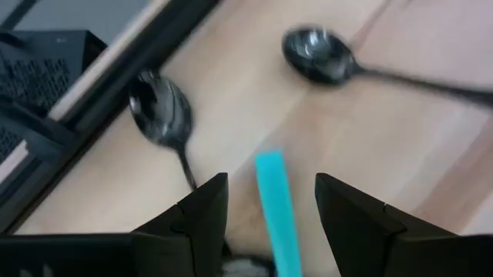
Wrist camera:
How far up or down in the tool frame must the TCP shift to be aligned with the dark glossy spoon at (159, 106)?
Up: 21mm.
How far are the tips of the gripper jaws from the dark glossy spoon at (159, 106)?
Approximately 94mm.
